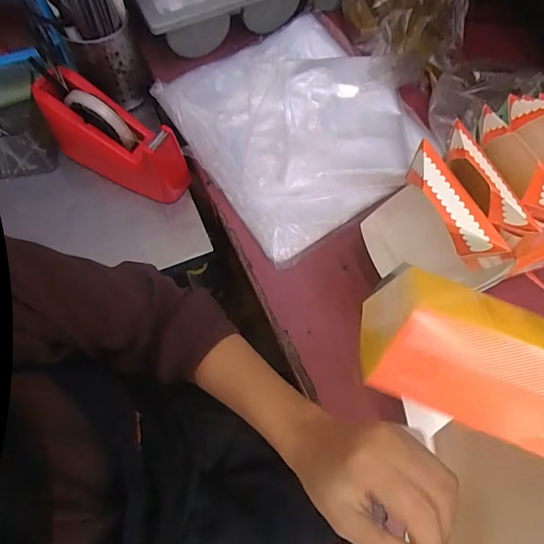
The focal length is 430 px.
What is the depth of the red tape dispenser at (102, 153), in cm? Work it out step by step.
Endpoints: (31, 90), (189, 184)
Actual size ≈ 24.2 cm
Apparent size = √((189 − 31)² + (184 − 90)²) = 184 px
Depth = focal length × actual size ÷ apparent size = 430 × 24.2 ÷ 184 = 56.6 cm
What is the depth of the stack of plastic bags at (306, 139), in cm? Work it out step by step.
Endpoints: (242, 49), (354, 216)
Actual size ≈ 27.8 cm
Apparent size = √((354 − 242)² + (216 − 49)²) = 201 px
Depth = focal length × actual size ÷ apparent size = 430 × 27.8 ÷ 201 = 59.5 cm
